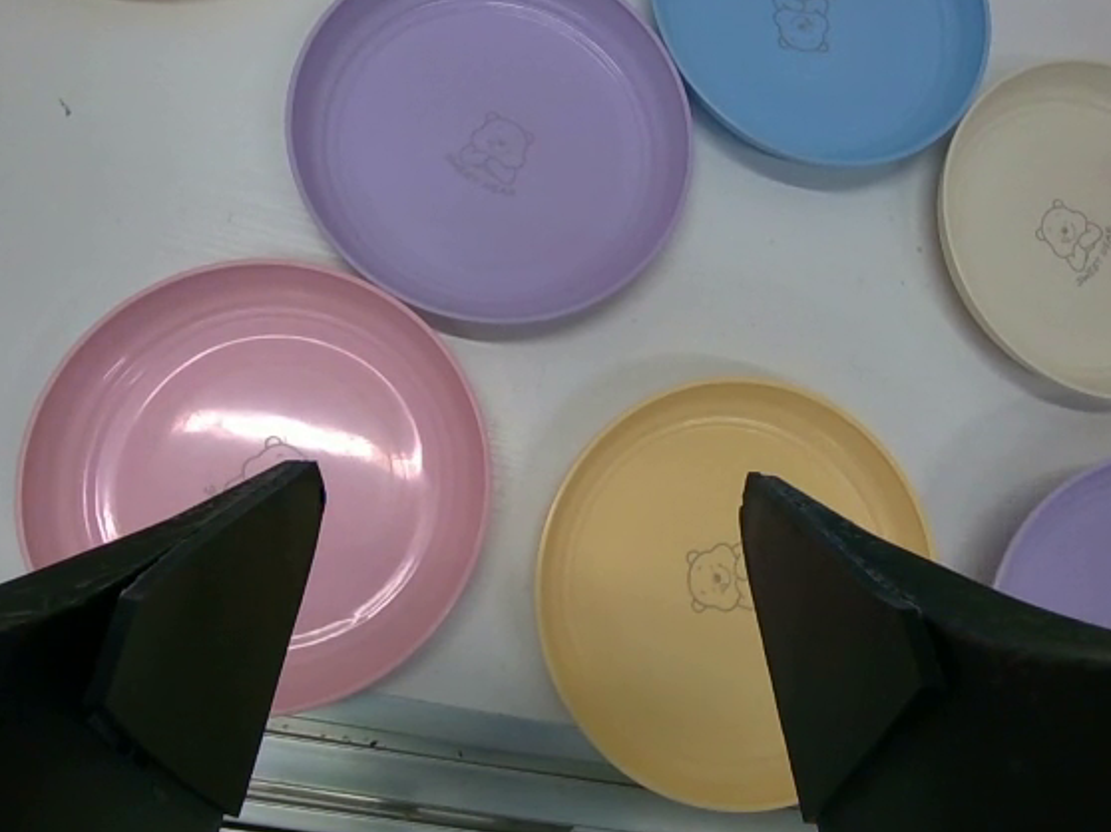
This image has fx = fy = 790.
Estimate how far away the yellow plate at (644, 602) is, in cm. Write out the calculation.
Actual size ≈ 19.7 cm
Opposite edges: (614, 762), (813, 394)
Size in the image = √((813 − 614)² + (762 − 394)²) = 418 px
Depth = focal length × actual size / size in the image = 790 × 19.7 / 418 = 37.2 cm
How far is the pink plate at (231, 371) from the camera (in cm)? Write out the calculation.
Actual size ≈ 19.7 cm
Opposite edges: (74, 350), (464, 584)
Size in the image = √((464 − 74)² + (584 − 350)²) = 455 px
Depth = focal length × actual size / size in the image = 790 × 19.7 / 455 = 34.2 cm
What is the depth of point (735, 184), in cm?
42.2
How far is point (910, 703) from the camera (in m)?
0.077
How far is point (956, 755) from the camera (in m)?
0.069
